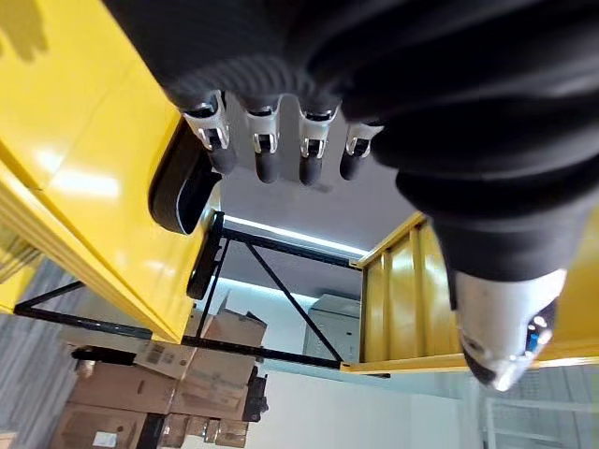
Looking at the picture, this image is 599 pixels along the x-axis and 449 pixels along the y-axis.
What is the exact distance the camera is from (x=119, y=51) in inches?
10.35

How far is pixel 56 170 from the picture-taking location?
233 millimetres

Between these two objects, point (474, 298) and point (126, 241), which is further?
point (126, 241)

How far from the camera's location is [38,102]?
0.195m

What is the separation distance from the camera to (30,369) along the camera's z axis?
1.342 metres

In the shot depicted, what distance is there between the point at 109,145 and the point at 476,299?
339 mm

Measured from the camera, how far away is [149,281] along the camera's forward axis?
0.530m

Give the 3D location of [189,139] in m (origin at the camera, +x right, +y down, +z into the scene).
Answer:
(-0.180, -0.155, 0.450)

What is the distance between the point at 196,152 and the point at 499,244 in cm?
46.0

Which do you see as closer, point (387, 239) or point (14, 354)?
point (387, 239)

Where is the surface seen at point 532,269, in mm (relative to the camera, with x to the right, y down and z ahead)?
(52, 7, 68)

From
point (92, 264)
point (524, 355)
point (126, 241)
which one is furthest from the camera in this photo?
point (126, 241)

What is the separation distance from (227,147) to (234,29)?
0.106m

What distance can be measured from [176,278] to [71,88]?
54.4 centimetres

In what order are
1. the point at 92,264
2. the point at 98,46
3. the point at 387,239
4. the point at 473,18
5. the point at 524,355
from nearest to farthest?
the point at 473,18
the point at 524,355
the point at 98,46
the point at 92,264
the point at 387,239

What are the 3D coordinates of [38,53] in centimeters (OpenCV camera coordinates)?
(-17.1, -11.9, 18.4)

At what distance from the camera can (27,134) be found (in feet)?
0.641

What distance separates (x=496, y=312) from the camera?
3.24 inches

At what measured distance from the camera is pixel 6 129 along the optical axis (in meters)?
0.179

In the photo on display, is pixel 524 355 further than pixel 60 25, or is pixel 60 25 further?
pixel 60 25

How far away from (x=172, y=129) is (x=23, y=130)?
0.838ft

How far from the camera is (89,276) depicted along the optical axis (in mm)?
365
